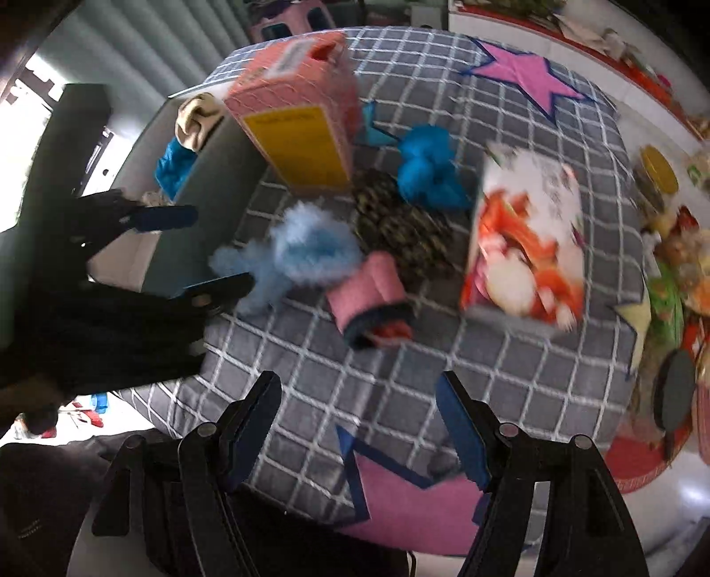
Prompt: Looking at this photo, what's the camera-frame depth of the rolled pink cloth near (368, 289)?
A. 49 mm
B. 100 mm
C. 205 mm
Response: C

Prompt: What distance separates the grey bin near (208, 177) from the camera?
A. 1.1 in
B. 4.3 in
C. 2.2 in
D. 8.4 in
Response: D

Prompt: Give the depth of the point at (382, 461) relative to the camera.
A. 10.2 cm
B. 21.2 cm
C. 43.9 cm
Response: B

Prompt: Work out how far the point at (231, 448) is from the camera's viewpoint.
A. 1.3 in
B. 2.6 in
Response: B

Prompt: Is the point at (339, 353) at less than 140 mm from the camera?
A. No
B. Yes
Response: A

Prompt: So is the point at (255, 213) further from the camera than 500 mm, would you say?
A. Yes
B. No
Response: B

